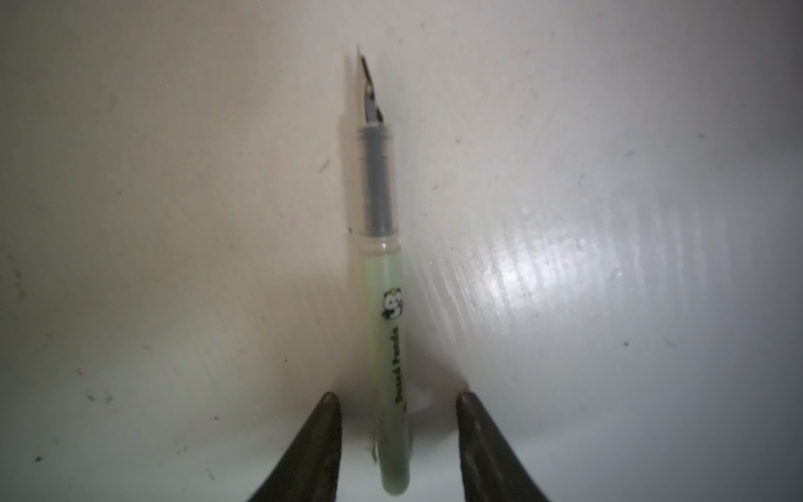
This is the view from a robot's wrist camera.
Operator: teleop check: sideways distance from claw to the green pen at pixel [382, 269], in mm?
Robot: Around 5 millimeters left.
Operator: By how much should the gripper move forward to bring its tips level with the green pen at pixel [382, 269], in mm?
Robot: The green pen at pixel [382, 269] is 8 millimeters ahead.
